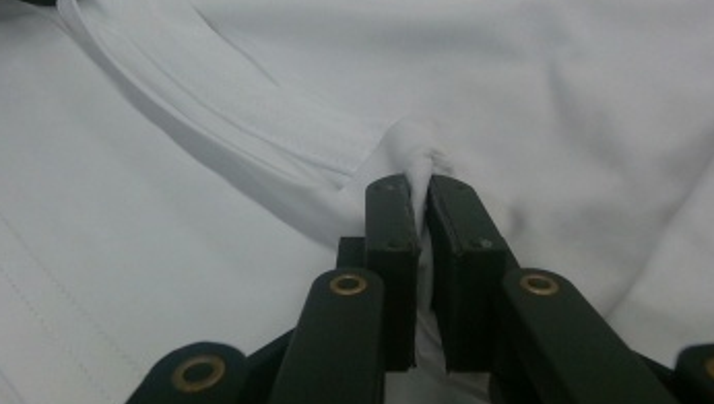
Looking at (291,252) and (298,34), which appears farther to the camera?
(298,34)

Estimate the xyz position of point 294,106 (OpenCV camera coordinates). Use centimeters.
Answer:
(-1.8, -2.7, 12.6)

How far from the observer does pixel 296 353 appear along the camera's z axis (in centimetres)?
5.7

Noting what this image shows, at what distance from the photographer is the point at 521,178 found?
99mm

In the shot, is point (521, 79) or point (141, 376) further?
point (521, 79)

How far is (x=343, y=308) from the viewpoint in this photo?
0.065 metres

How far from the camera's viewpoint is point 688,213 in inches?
3.62

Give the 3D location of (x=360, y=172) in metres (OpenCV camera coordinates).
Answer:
(0.001, -0.007, 0.104)

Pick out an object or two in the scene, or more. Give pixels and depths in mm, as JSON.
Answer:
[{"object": "white garment", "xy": [564, 52], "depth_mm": 126}]

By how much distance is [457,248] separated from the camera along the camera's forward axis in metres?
0.073

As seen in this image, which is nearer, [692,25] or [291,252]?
[291,252]

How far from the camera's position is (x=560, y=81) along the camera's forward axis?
0.386ft

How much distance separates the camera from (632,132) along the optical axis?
9.9 cm

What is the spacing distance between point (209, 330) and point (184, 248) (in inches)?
0.76

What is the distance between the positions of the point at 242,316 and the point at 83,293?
0.036 meters

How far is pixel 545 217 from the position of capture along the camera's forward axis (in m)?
0.093

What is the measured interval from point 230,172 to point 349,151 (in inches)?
1.16

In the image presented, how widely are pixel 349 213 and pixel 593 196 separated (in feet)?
0.171
